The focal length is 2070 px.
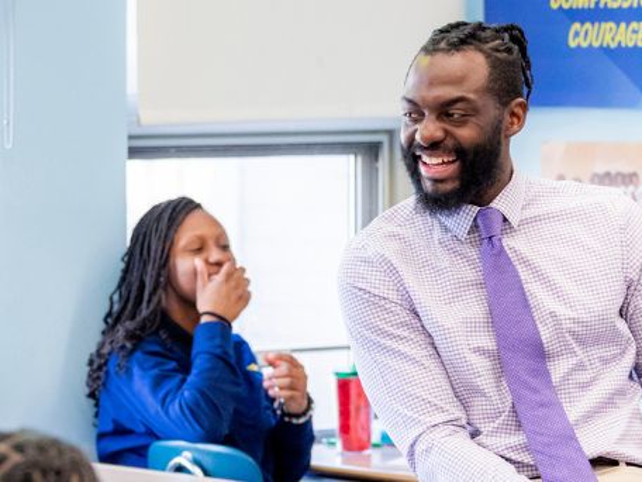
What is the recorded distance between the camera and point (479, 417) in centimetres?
324

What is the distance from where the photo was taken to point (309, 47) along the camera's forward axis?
476 centimetres

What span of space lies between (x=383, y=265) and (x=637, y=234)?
415mm

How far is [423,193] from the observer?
3245mm

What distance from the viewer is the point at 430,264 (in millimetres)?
3285

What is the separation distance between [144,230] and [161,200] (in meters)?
0.46

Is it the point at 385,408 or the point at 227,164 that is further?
the point at 227,164

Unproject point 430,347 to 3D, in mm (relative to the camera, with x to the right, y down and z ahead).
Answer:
(173, 168, 3272)

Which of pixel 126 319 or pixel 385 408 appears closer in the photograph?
pixel 385 408

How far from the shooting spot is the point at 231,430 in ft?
13.7

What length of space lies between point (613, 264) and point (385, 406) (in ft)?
1.40

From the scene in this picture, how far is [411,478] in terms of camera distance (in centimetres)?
450

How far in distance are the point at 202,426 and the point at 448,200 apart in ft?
3.28

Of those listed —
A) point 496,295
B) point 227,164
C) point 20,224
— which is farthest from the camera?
point 227,164

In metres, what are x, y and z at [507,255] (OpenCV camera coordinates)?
(0.29, 0.02, 3.23)

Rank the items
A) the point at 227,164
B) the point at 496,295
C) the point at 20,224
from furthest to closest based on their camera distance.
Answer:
1. the point at 227,164
2. the point at 20,224
3. the point at 496,295

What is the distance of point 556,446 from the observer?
3110 mm

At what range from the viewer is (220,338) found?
4101 mm

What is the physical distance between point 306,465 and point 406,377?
1.16 metres

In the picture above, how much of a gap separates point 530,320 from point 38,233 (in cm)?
131

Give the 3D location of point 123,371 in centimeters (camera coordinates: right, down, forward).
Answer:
(-39, 26, 413)

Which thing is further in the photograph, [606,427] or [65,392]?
[65,392]

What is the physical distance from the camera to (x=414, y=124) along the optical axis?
321 cm
